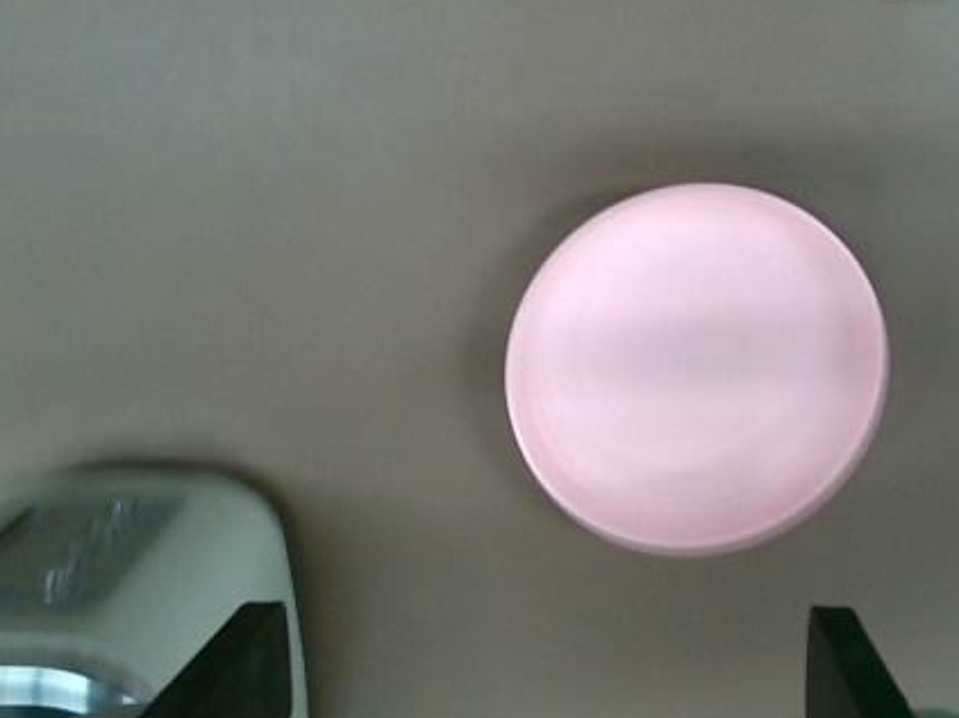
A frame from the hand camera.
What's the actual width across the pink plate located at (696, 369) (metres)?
0.203 m
